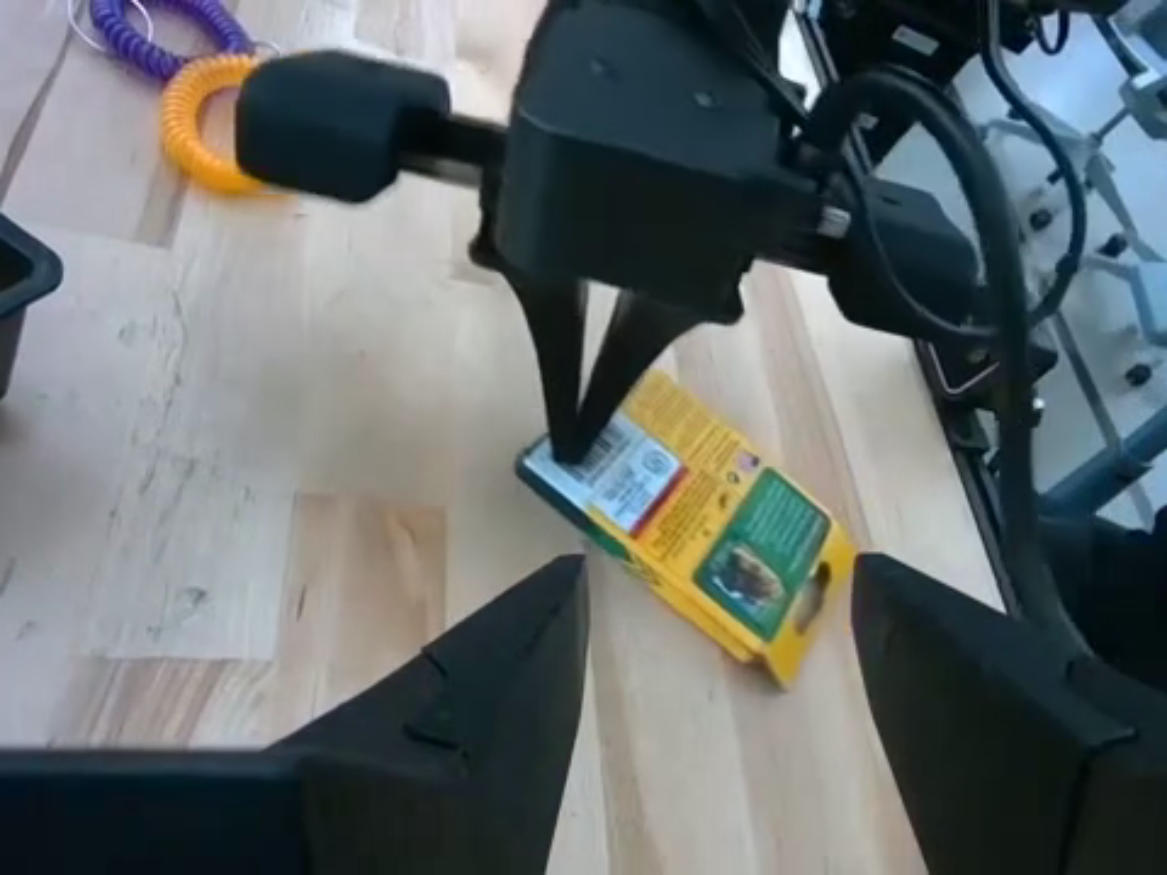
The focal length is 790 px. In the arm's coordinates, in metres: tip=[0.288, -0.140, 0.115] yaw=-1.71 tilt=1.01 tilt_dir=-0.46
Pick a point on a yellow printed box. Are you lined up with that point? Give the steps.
Yellow printed box: pixel (674, 494)
Spot straight below the gripper: (477, 765)
Offset right in the image ≈ 0.055 m
Offset up in the image ≈ 0.091 m
Image right, in the arm's axes = (cos(yaw), sin(yaw)) = (cos(-1.71), sin(-1.71)) = (-0.139, -0.990)
Image up, in the arm's axes = (-sin(yaw), cos(yaw)) = (0.990, -0.139)
Move = offset right × image right + offset up × image up = 0.055 × (-0.139, -0.990) + 0.091 × (0.990, -0.139) = (0.082, -0.067) m
New position = tip + move = (0.288, -0.140) + (0.082, -0.067) = (0.370, -0.207) m
Distance to move = √(0.082² + (-0.067)²) = 0.106 m
Lined up (within 0.02 m)? 0.106 ≥ 0.02, so no
